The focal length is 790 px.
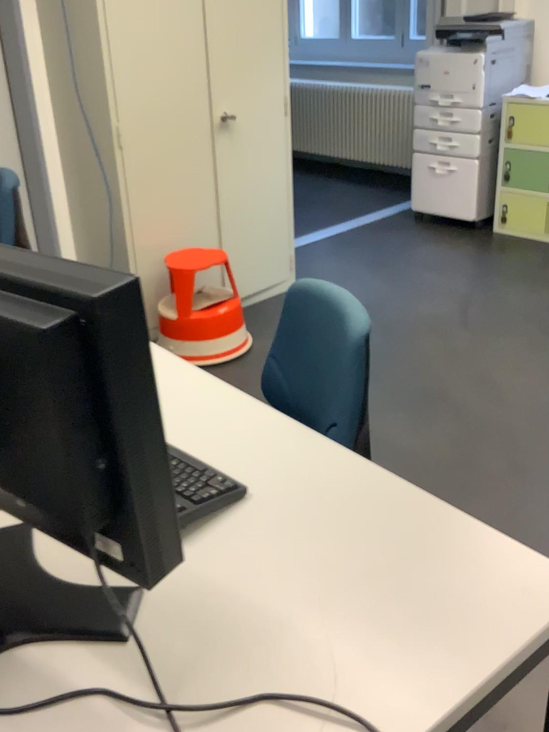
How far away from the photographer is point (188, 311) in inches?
134

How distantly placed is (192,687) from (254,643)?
99 mm

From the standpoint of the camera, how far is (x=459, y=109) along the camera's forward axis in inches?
184

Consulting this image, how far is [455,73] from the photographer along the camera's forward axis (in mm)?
4660

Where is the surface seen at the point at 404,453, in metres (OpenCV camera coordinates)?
(0.44, 0.30, 2.70)

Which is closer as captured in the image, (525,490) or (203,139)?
(525,490)

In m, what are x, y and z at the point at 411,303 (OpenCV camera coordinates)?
(0.67, -0.31, 3.87)

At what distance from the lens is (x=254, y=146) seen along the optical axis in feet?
12.2

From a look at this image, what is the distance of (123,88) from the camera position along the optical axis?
10.4 ft

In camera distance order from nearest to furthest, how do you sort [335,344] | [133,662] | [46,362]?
[46,362], [133,662], [335,344]

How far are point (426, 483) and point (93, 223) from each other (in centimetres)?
196

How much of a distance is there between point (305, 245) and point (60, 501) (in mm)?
3838

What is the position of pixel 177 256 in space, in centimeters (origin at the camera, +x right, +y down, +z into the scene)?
(-42, -47, 336)

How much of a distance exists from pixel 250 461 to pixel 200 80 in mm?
2459

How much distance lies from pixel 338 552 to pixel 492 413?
1.89m

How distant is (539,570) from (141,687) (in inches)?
22.1

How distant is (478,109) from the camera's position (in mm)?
4609

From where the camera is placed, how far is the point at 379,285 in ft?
13.5

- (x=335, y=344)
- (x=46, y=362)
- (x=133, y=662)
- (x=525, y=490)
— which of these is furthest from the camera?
(x=525, y=490)

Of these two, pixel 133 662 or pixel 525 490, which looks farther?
pixel 525 490

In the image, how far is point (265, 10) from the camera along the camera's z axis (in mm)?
3521

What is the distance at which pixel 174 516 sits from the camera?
93 centimetres

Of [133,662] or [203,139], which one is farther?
[203,139]
